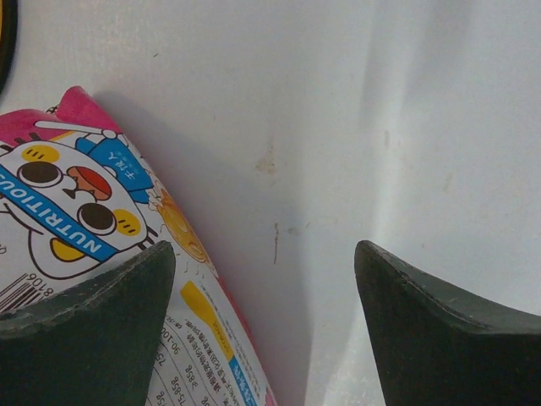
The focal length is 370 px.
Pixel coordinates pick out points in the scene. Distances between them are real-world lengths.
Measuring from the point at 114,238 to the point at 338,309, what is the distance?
133 mm

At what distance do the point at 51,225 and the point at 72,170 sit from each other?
1.19 inches

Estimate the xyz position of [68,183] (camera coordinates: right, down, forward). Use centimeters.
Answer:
(-7.9, -0.8, 14.0)

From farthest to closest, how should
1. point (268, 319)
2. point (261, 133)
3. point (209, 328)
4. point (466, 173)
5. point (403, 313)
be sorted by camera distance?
point (268, 319) > point (261, 133) > point (466, 173) > point (209, 328) > point (403, 313)

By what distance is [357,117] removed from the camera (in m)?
0.179

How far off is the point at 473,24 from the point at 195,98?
0.447ft

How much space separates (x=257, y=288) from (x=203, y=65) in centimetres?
13.1

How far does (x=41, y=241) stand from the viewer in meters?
0.118

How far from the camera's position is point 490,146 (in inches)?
6.58

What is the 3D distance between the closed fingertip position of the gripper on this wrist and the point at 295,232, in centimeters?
5.9

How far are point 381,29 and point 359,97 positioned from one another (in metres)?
0.031

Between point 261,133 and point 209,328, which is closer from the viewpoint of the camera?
point 209,328

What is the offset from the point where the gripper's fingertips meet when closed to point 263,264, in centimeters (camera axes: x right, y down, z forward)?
(-0.1, 1.8, 6.8)

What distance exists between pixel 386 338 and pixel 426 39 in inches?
5.09

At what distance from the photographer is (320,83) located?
0.179 m

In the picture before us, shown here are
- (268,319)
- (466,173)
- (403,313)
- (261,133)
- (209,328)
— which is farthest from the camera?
(268,319)

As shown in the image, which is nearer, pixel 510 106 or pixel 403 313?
pixel 403 313

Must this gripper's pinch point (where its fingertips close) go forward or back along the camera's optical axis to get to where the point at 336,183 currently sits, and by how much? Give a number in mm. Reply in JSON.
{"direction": "forward", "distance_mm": 42}

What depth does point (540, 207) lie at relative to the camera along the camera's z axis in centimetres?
16.9

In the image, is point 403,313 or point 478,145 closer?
point 403,313

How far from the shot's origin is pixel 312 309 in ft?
0.712

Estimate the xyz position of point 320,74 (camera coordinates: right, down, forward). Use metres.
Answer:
(0.024, -0.063, 0.178)

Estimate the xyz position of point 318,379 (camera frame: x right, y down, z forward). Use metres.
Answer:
(0.030, 0.112, 0.230)

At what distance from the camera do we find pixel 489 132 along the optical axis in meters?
0.166

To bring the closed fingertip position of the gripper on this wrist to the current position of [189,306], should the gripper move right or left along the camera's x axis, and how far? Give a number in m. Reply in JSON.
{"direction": "left", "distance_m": 0.030}

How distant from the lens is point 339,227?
198 mm

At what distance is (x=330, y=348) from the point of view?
0.221 metres
